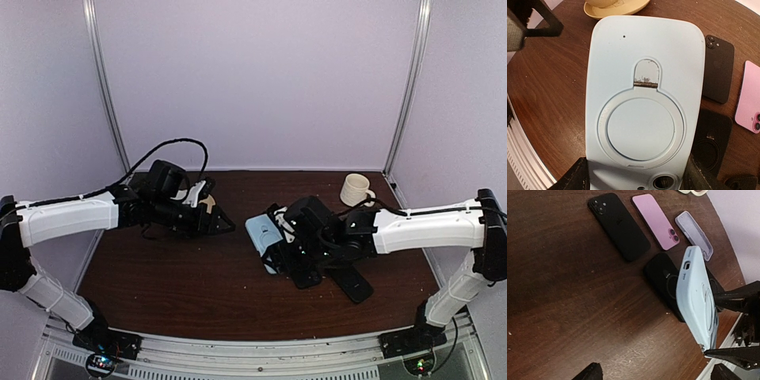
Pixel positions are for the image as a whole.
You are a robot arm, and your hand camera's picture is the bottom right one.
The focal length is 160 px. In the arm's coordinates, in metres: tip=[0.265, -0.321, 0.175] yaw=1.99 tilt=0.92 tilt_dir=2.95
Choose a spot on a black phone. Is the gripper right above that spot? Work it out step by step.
Black phone: pixel (618, 225)
Going straight down, the gripper lands at: (591, 349)
Offset right in the picture ≈ 0.020 m
Offset up in the picture ≈ 0.221 m
Picture right, in the arm's axes = (cos(yaw), sin(yaw)) = (cos(1.99), sin(1.99)) = (-0.407, 0.913)
Picture up, in the arm's axes = (-sin(yaw), cos(yaw)) = (-0.913, -0.407)
Move = offset right × picture right + offset up × picture up = 0.020 × (-0.407, 0.913) + 0.221 × (-0.913, -0.407) = (-0.210, -0.072) m
Goal = tip + move = (0.265, -0.321) + (-0.210, -0.072) = (0.055, -0.393) m
Distance to move = √((-0.210)² + (-0.072)²) = 0.222 m
Lined up (within 0.02 m)? 0.222 ≥ 0.02, so no
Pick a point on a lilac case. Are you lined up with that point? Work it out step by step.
Lilac case: pixel (693, 234)
Going straight down, the gripper lands at: (591, 349)
Offset right in the picture ≈ 0.242 m
Offset up in the picture ≈ 0.298 m
Picture right, in the arm's axes = (cos(yaw), sin(yaw)) = (cos(1.99), sin(1.99)) = (-0.407, 0.913)
Picture up, in the arm's axes = (-sin(yaw), cos(yaw)) = (-0.913, -0.407)
Move = offset right × picture right + offset up × picture up = 0.242 × (-0.407, 0.913) + 0.298 × (-0.913, -0.407) = (-0.371, 0.100) m
Goal = tip + move = (0.265, -0.321) + (-0.371, 0.100) = (-0.106, -0.221) m
Distance to move = √((-0.371)² + 0.100²) = 0.384 m
Lined up (within 0.02 m)? 0.384 ≥ 0.02, so no
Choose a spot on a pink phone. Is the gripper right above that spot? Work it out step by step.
Pink phone: pixel (655, 220)
Going straight down, the gripper lands at: (591, 349)
Offset right in the picture ≈ 0.105 m
Offset up in the picture ≈ 0.274 m
Picture right, in the arm's axes = (cos(yaw), sin(yaw)) = (cos(1.99), sin(1.99)) = (-0.407, 0.913)
Picture up, in the arm's axes = (-sin(yaw), cos(yaw)) = (-0.913, -0.407)
Move = offset right × picture right + offset up × picture up = 0.105 × (-0.407, 0.913) + 0.274 × (-0.913, -0.407) = (-0.293, -0.016) m
Goal = tip + move = (0.265, -0.321) + (-0.293, -0.016) = (-0.028, -0.337) m
Distance to move = √((-0.293)² + (-0.016)²) = 0.293 m
Lined up (within 0.02 m)? 0.293 ≥ 0.02, so no
